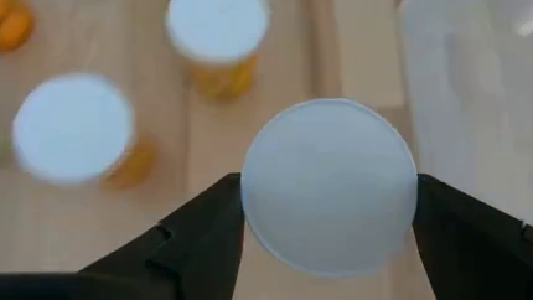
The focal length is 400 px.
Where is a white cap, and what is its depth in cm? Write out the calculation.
Pixel: (329, 169)
Endpoints: (329, 99), (329, 275)
Size in pixels = 275 - 99 = 176 px
Actual size ~ 4.5 cm
Distance = focal length * actual size / size in pixels = 400 * 4.5 / 176 = 10.2 cm
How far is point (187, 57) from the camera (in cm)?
18.6
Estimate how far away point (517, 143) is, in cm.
26.1
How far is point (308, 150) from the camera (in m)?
0.10
